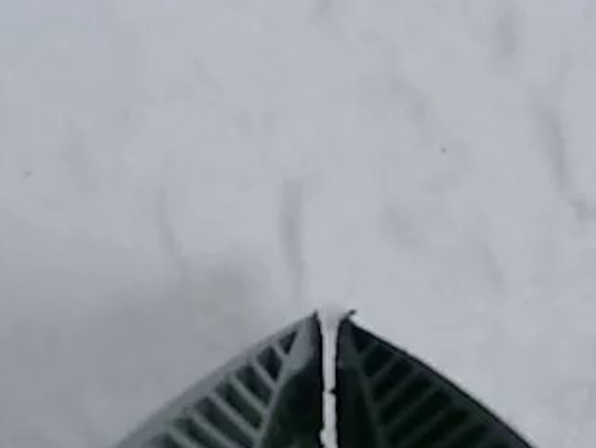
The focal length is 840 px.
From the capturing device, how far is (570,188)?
13.4cm

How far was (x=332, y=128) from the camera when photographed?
0.135 meters

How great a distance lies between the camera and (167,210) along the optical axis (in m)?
0.136

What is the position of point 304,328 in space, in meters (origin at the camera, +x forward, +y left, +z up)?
(0.119, -0.001, -0.015)

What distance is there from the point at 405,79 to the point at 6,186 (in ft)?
0.213

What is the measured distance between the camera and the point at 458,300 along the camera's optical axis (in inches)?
5.31

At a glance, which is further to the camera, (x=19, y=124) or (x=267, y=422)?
(x=19, y=124)

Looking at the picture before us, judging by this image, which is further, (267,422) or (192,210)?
(192,210)

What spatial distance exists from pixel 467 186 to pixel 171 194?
0.047 meters

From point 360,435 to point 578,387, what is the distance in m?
0.048

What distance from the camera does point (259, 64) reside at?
0.444 feet

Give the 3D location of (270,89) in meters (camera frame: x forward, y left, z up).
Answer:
(0.135, 0.004, 0.022)

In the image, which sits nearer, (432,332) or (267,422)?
(267,422)

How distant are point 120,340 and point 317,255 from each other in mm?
34

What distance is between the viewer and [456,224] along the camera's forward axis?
0.135m

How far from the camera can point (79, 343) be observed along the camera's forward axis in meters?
0.137

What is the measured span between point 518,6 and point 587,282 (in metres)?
0.046

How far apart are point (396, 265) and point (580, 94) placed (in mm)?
41

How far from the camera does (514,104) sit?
0.134 meters

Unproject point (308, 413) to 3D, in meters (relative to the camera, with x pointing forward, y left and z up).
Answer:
(0.113, -0.001, -0.025)

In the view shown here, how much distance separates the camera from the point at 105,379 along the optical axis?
0.137 meters
